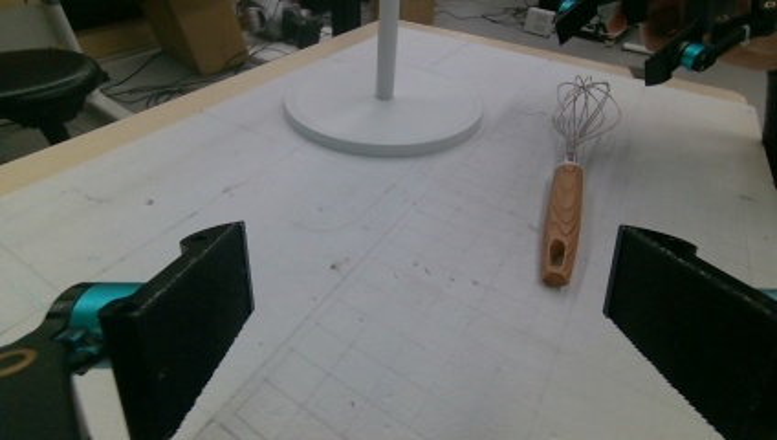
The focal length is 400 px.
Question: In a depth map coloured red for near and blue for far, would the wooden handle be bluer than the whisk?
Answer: no

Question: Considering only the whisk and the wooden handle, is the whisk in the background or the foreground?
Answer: the background

